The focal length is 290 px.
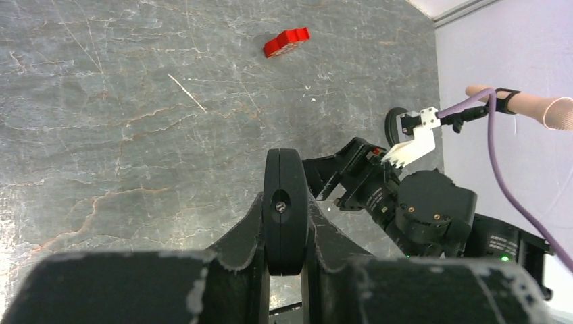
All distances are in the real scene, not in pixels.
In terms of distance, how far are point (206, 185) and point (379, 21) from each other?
576mm

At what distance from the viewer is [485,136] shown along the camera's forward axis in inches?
30.63

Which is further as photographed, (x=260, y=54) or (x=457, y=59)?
(x=457, y=59)

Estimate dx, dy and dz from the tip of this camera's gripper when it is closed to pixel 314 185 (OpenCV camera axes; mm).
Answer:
(35, 12, 253)

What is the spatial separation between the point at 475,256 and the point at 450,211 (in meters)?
0.08

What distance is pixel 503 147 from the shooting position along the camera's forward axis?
0.75 m

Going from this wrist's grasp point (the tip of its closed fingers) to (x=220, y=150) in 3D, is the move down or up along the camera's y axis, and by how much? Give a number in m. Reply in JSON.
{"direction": "up", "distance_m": 0.037}

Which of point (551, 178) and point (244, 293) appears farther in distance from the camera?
point (551, 178)

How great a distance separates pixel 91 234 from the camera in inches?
12.41

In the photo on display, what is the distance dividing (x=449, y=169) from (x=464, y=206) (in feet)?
2.17

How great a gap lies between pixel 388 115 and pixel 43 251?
0.64 metres

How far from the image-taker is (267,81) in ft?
1.57

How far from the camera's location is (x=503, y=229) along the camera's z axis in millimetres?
298

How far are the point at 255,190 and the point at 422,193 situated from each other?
0.25 meters

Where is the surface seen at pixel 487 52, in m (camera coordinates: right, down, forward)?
(0.546, -0.304, 0.799)

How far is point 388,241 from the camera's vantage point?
63.8 cm

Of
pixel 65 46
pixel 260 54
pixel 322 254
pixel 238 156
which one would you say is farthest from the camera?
pixel 260 54

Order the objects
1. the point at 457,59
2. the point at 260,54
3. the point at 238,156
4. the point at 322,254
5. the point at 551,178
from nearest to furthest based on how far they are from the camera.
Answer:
the point at 322,254, the point at 238,156, the point at 260,54, the point at 551,178, the point at 457,59

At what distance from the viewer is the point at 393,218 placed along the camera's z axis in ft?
1.11

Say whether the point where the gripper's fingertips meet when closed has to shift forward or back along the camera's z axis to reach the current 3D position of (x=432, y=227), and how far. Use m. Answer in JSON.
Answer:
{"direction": "forward", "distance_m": 0.114}

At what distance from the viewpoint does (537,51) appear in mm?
714

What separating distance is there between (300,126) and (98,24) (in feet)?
1.03

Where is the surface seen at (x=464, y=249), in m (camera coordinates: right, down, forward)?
(0.182, 0.092, 0.303)

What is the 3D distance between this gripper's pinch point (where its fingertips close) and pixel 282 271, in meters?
0.06

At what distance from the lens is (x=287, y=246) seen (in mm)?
91

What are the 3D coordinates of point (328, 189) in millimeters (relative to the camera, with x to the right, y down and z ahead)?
(50, 36, 384)

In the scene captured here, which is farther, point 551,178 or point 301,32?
point 551,178
